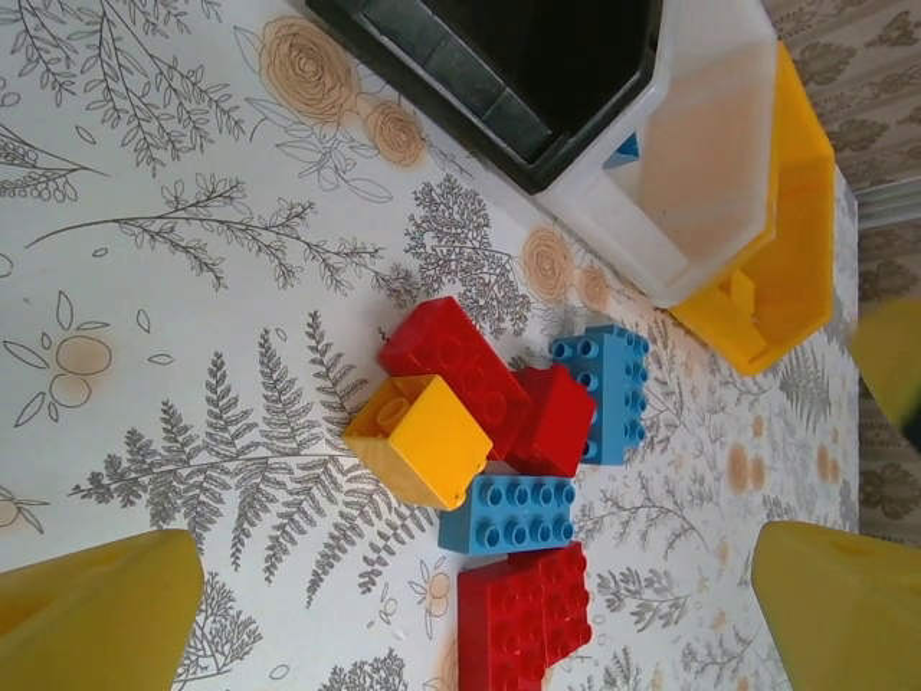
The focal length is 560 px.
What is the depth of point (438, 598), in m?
0.23
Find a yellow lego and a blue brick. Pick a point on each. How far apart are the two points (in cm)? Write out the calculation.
Yellow lego: at (413, 435), depth ≈ 19.0 cm
Blue brick: at (510, 511), depth ≈ 23.5 cm
Gap in the image plane ≈ 5.3 cm
Depth gap = 23.5 − 19.0 = 4.5 cm
Distance = √(gap in the image plane² + depth gap²) = √(5.3² + 4.5²) = 7.0 cm
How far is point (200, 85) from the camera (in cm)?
18.2
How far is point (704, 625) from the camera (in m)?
0.38
